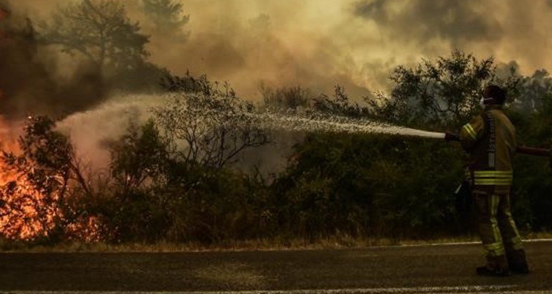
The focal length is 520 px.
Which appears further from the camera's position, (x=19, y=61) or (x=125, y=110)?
(x=19, y=61)

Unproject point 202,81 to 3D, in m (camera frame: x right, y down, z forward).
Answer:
(-1.80, -1.59, 12.73)

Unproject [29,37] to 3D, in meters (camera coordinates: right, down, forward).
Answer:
(-7.83, -3.49, 16.40)

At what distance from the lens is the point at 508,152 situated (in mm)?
5801

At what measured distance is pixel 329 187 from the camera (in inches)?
400

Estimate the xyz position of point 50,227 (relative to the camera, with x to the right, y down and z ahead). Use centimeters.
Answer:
(-392, 140, 903)

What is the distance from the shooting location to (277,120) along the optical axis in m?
11.8

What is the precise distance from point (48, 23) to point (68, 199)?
45.2 ft

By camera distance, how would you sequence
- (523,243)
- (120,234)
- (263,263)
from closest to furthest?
(263,263) < (523,243) < (120,234)

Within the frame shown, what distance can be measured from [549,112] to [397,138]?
3713mm

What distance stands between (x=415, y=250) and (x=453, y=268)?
1.40 meters

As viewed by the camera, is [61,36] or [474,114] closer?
[474,114]

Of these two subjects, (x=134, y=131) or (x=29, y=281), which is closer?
(x=29, y=281)

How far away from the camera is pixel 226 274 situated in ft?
17.7

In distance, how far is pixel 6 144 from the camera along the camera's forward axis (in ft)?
35.0

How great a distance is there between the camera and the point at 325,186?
33.2 ft

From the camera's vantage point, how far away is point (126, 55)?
77.2 feet

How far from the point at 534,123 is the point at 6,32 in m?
13.9

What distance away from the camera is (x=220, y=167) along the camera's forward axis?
10859mm

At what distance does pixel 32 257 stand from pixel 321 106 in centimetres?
820

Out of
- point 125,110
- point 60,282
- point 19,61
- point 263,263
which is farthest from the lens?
point 19,61

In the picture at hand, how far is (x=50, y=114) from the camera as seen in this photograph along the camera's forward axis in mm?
13130

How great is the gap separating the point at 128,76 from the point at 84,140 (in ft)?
35.3
